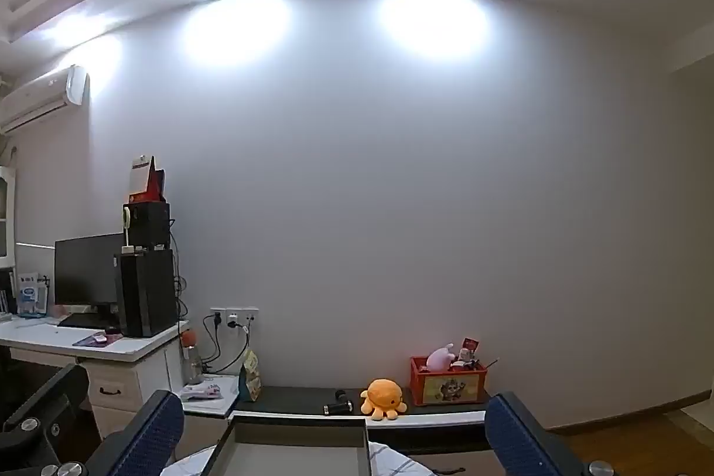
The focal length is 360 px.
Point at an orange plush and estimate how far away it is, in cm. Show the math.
Position in the image: (383, 397)
Opposite edges: (383, 378), (383, 417)
Span in pixels = 417 - 378 = 39 px
Real span ≈ 16.1 cm
Distance = focal length * real span / span in pixels = 360 * 16.1 / 39 = 148.6 cm
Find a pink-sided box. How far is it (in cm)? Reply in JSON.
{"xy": [272, 465], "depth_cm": 62.0}
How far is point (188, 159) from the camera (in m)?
1.61
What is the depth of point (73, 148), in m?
1.64
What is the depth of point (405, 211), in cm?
159.2
